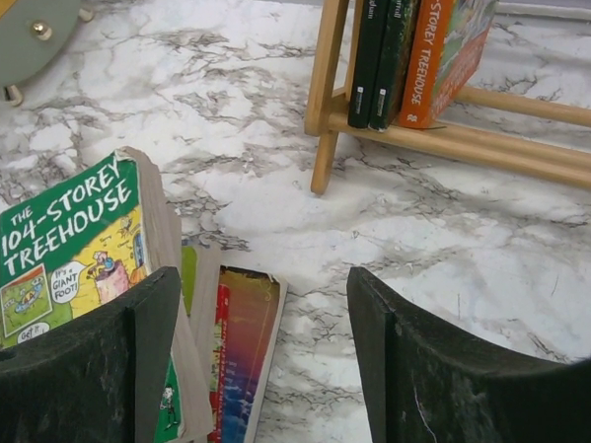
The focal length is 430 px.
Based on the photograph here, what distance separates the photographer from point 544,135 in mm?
430

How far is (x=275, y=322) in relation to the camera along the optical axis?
361 mm

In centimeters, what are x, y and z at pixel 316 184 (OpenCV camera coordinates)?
(1.9, -3.5, 41.3)

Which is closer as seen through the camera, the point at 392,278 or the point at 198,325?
the point at 198,325

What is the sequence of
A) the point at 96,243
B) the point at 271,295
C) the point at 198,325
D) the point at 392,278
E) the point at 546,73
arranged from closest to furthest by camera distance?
the point at 96,243
the point at 198,325
the point at 271,295
the point at 392,278
the point at 546,73

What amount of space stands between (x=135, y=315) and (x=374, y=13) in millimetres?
260

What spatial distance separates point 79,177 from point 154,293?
23.2 cm

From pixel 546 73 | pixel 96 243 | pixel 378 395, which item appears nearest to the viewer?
pixel 378 395

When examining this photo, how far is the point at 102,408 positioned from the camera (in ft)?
0.27

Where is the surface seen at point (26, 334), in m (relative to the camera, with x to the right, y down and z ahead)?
(-0.176, 0.074, 0.270)

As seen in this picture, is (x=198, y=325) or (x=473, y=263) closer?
(x=198, y=325)

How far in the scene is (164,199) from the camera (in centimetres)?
30.4

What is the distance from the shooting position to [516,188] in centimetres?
41.3

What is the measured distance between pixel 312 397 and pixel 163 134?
325mm

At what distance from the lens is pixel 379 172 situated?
17.19 inches

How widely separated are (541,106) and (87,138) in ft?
1.58

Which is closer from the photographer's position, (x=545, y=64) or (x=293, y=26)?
(x=545, y=64)

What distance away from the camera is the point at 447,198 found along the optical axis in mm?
417

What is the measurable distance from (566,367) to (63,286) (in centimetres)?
29.8

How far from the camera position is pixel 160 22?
0.56 m

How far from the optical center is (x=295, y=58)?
50.6 centimetres

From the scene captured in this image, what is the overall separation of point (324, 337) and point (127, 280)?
18.7 cm

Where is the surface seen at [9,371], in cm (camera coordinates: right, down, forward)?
(-4.1, 2.2, 5.9)
